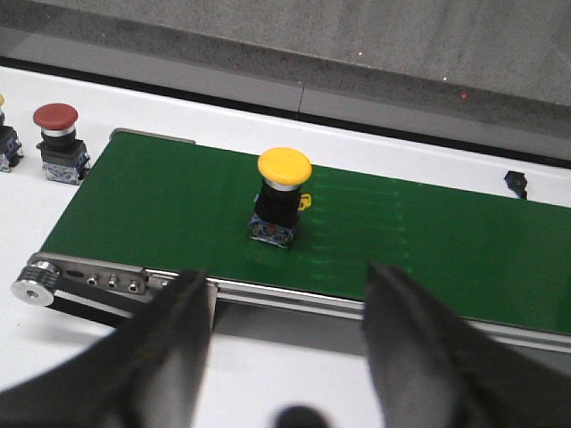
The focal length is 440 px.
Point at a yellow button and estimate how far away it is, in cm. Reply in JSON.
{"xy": [286, 167], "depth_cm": 30.5}
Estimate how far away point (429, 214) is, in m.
0.400
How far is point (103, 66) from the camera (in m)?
0.588
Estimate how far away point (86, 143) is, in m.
0.509
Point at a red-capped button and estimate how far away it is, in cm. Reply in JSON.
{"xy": [58, 116], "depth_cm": 41.7}
